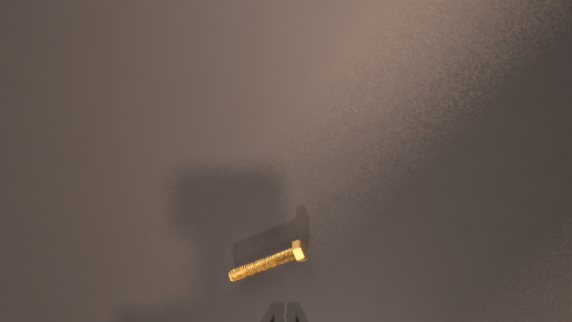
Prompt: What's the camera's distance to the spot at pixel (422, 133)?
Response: 15.4 centimetres

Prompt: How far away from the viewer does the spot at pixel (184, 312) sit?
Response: 19.1 centimetres

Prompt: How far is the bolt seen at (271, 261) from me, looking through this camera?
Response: 16.9 centimetres

